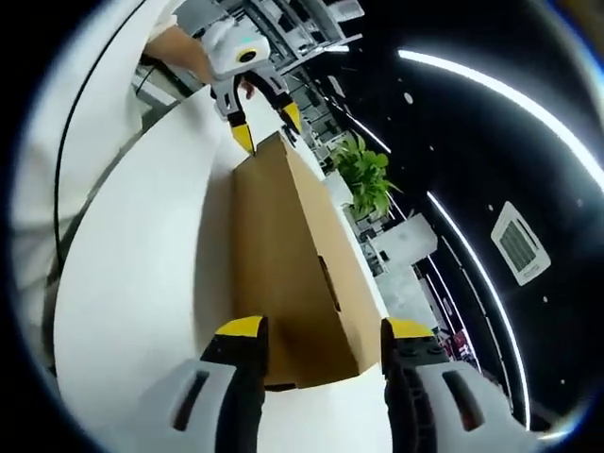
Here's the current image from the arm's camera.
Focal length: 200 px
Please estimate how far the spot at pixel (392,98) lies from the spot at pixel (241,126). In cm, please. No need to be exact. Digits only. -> 403
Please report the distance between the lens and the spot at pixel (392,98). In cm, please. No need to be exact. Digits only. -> 301
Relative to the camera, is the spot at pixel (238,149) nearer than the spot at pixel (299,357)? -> no
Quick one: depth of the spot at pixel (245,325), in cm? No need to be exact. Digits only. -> 9
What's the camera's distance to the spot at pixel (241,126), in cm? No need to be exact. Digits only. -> 23
